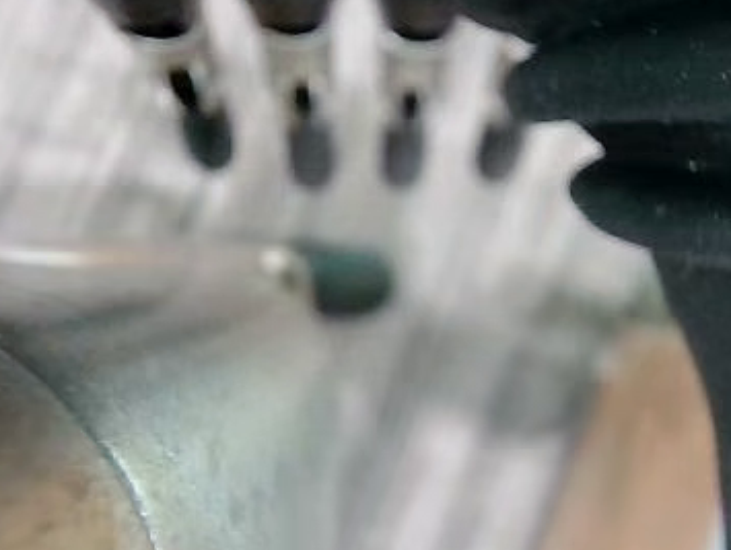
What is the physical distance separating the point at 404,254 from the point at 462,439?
0.536 feet

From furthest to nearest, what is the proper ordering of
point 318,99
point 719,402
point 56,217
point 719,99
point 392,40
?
point 56,217 > point 318,99 > point 392,40 > point 719,402 > point 719,99

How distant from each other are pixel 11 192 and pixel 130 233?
9.4 cm

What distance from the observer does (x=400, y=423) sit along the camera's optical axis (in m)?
0.513

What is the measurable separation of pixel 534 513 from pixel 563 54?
535 mm

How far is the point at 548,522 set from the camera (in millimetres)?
535

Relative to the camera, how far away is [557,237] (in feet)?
1.784

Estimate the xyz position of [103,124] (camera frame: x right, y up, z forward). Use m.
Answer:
(-0.201, 0.116, 0.475)

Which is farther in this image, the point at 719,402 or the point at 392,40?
the point at 392,40

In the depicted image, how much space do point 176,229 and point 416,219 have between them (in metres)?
0.195

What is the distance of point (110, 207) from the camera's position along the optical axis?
47.3 centimetres

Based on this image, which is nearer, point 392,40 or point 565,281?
point 392,40

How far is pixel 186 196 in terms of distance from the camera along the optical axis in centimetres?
48.3

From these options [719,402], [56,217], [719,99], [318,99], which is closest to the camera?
[719,99]

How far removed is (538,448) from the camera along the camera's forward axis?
53.5 centimetres

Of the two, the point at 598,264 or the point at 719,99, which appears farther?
the point at 598,264

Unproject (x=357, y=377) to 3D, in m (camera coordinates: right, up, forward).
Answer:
(-0.006, -0.085, 0.507)

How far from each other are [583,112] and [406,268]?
0.453m

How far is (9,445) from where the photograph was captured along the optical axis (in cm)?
8.5

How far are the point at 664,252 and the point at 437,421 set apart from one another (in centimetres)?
46.9

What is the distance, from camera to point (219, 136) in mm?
165

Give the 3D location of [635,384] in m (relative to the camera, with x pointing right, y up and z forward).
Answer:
(0.235, -0.095, 0.552)

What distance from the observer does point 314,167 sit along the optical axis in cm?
18.3
